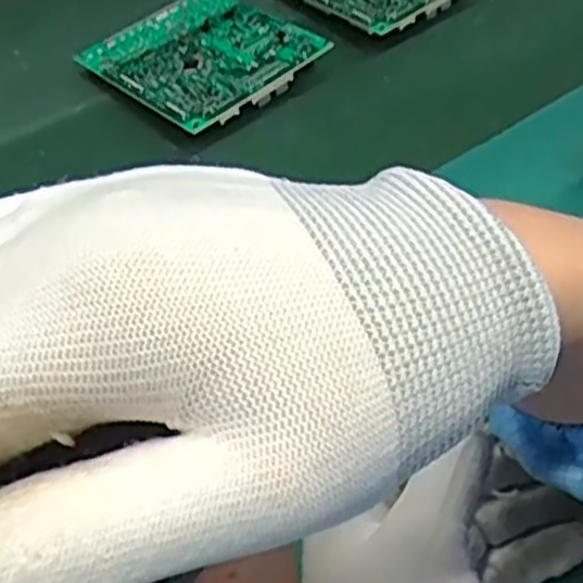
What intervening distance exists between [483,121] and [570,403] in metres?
0.419

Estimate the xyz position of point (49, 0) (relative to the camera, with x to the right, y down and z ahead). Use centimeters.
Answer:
(-18.5, -22.3, 64.4)

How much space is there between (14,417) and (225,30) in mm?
485

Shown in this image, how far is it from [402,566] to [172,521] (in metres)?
0.123

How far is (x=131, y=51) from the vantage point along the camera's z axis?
0.581m

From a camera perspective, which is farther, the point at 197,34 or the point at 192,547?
the point at 197,34

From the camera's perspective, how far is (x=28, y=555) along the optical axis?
0.445 feet

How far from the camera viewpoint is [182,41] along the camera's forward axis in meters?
0.580

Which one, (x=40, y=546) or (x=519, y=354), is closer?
(x=40, y=546)

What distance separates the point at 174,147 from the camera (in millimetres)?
532

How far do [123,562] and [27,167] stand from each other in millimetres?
432

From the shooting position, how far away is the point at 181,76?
0.549 meters

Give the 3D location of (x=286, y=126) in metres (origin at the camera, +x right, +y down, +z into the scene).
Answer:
(-0.004, -0.109, 0.549)

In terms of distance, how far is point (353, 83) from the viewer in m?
0.573

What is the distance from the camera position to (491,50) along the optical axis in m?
0.612

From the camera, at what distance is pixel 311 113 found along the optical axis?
563mm

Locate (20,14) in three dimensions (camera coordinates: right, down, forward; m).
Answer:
(-0.202, -0.206, 0.628)

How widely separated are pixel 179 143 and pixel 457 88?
21.4cm

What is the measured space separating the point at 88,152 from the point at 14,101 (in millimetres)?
78

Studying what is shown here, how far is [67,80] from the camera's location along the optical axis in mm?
576

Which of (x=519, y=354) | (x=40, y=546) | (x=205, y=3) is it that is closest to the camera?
(x=40, y=546)

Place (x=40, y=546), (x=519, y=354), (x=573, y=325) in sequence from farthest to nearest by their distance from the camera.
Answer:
(x=573, y=325) → (x=519, y=354) → (x=40, y=546)

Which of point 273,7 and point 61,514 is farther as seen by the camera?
point 273,7
